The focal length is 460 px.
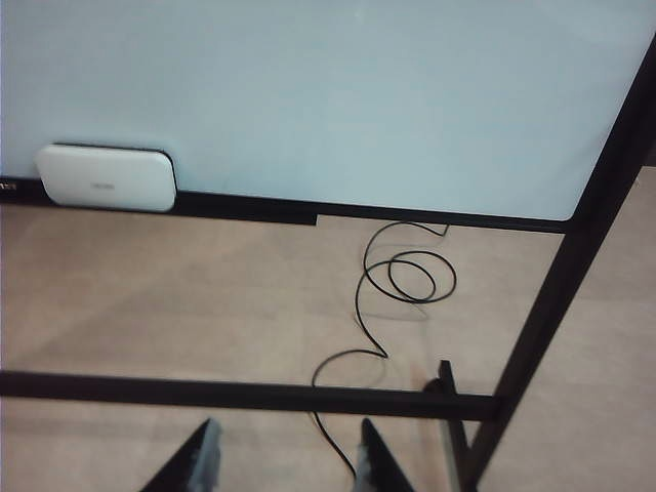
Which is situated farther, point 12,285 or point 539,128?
point 12,285

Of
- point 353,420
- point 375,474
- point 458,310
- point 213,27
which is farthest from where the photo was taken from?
point 458,310

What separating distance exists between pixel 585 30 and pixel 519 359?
0.437 meters

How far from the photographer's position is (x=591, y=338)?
130.5 centimetres

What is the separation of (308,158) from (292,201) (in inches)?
2.13

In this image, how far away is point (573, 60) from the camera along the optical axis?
1.340ft

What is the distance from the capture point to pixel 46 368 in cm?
113.1

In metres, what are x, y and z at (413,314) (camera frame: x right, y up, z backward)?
(0.229, -0.200, -1.337)

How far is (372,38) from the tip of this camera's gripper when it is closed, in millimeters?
376

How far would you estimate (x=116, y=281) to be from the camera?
1.382m

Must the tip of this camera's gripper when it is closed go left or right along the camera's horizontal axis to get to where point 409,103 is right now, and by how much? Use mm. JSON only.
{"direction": "right", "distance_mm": 79}

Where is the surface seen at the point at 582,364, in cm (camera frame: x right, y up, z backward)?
(65.1, -31.4, -122.6)

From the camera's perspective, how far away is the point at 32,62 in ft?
1.384

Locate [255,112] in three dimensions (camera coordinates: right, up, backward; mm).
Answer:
(-74, 126, -444)

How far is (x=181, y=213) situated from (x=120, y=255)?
3.638ft

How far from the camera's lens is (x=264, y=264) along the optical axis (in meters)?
1.474

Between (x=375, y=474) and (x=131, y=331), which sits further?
(x=131, y=331)

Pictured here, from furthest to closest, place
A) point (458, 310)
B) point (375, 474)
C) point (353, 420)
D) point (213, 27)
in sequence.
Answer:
point (458, 310), point (353, 420), point (213, 27), point (375, 474)

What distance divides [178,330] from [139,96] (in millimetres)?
914

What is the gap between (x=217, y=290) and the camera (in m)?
1.374

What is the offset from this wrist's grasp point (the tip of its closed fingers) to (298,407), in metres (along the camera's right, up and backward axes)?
(-0.045, -0.214, -0.625)

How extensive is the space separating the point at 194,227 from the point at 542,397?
118.1 cm

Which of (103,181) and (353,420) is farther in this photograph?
(353,420)

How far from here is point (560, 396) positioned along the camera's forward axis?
114.1 centimetres

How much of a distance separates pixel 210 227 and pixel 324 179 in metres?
1.208

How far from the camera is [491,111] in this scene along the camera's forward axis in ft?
1.436

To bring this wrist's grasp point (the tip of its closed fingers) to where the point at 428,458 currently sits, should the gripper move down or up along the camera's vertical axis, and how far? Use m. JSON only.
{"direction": "down", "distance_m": 0.418}
